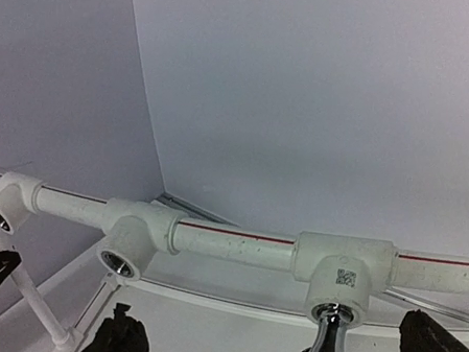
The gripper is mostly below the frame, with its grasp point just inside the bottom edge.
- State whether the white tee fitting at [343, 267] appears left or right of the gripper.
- right
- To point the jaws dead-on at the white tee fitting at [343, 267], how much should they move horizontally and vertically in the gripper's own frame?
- right 1.6 inches; down 2.5 inches
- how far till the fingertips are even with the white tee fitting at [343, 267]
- 3.7 inches
